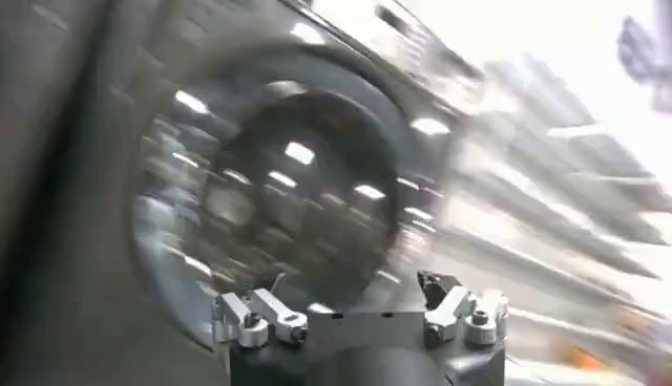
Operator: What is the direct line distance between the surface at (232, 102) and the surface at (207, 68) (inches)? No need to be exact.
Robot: ~3 inches
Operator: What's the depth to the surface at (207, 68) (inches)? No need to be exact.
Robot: ~23 inches
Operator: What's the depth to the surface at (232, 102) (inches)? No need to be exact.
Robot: ~25 inches
